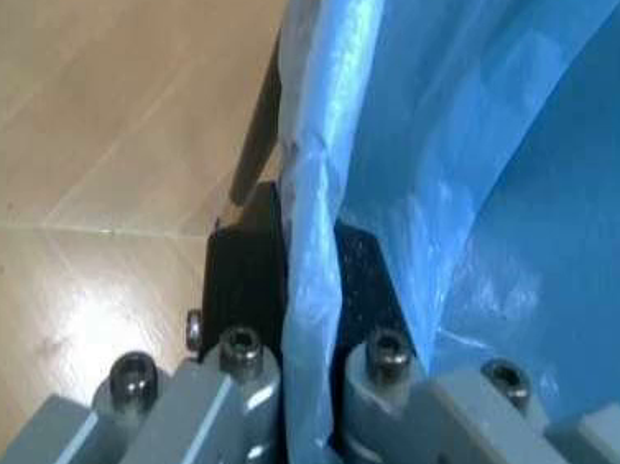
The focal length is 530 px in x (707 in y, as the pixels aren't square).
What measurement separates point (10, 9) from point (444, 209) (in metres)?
0.818

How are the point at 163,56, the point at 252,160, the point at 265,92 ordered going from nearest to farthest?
the point at 265,92, the point at 252,160, the point at 163,56

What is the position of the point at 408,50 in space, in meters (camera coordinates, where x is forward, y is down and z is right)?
(0.191, -0.048, 0.034)

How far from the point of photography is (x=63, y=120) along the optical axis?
78.2cm

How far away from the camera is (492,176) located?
231 mm

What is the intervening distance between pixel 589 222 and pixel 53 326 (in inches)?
27.31

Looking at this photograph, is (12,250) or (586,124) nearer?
(586,124)

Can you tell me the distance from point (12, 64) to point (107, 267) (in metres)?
0.291

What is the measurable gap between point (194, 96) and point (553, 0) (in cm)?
71.3

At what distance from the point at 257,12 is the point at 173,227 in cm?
32.0

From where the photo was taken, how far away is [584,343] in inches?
8.84

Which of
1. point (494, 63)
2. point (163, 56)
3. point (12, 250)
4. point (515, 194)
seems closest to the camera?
point (494, 63)

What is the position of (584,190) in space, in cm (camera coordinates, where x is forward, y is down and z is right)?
(22.7, -1.3, 10.9)

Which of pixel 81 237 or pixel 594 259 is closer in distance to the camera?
pixel 594 259

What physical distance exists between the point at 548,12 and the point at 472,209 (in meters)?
0.068

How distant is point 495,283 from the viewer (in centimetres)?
24.0

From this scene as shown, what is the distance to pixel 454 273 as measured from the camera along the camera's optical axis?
245 millimetres

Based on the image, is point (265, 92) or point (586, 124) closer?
point (586, 124)

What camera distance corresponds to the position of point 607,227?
22.5cm

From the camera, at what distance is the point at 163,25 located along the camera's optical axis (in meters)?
0.855

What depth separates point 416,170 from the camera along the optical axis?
229mm

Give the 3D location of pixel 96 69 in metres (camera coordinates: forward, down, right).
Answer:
(0.811, -0.195, -0.341)

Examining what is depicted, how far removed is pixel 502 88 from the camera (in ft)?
0.690
